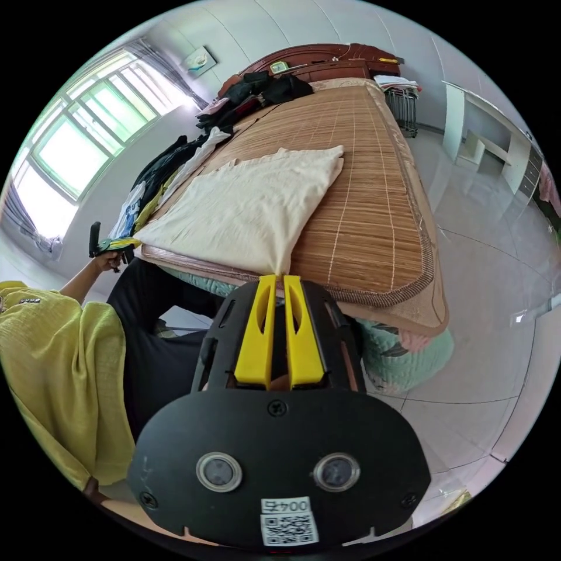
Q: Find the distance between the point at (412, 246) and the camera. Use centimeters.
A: 16.8 cm
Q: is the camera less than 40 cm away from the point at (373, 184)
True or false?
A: True
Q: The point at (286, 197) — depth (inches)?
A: 11.8 in
